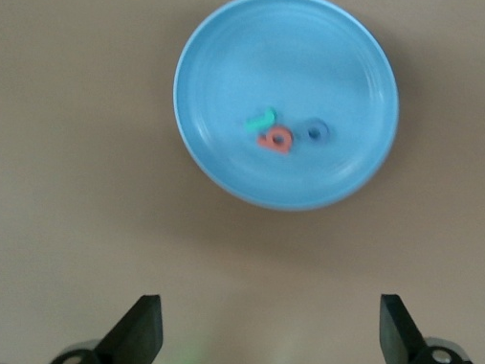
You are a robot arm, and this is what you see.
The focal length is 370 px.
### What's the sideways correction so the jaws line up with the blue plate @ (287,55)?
right by 0.1 inches

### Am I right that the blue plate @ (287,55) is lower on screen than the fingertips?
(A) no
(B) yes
A

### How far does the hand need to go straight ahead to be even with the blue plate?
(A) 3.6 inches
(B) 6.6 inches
B

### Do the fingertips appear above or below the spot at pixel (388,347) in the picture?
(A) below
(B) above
B

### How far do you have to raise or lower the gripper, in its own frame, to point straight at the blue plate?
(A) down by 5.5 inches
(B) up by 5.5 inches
B

